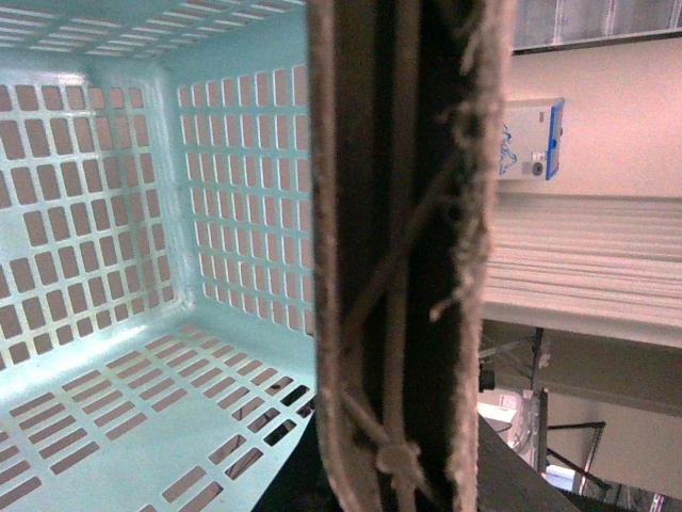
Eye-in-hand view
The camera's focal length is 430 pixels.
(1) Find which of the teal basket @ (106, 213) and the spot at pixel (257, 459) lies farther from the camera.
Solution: The teal basket @ (106, 213).
